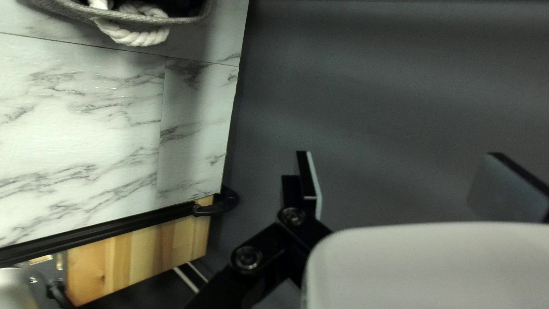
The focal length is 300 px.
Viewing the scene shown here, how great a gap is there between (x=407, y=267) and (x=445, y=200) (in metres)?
0.403

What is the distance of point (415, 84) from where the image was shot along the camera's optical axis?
41.3 cm

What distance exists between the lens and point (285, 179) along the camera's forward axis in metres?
0.135

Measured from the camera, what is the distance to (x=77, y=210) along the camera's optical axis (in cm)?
46.2

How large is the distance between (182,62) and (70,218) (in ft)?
0.982

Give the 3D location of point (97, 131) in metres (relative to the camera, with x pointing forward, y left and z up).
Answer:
(0.443, 0.247, 0.037)

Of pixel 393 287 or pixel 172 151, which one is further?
pixel 172 151

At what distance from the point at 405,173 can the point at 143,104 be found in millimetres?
413

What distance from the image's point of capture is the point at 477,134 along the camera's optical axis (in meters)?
0.375

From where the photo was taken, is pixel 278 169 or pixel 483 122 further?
pixel 278 169

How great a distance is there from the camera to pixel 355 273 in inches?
2.69

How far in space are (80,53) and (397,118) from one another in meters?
0.443

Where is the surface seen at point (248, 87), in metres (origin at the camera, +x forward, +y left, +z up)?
(0.616, 0.036, 0.140)

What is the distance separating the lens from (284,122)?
572mm

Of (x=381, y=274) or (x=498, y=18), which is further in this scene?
(x=498, y=18)

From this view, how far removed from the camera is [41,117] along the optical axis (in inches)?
15.26

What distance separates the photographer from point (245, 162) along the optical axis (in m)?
0.657
